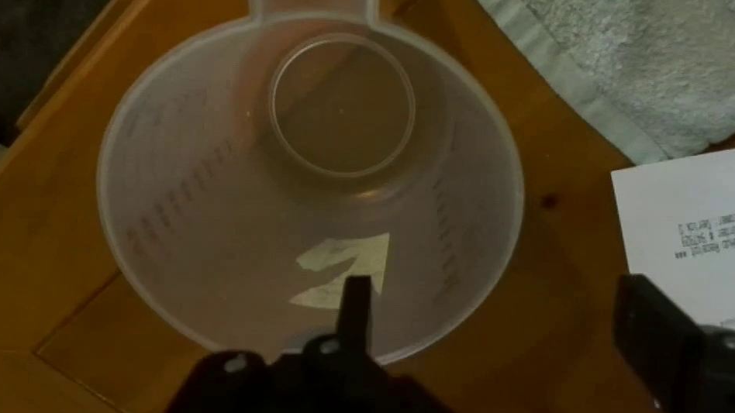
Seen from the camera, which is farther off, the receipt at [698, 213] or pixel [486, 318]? Pixel [486, 318], it's more distant.
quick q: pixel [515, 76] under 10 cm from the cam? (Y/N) N
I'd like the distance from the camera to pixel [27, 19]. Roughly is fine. 124 cm or so.
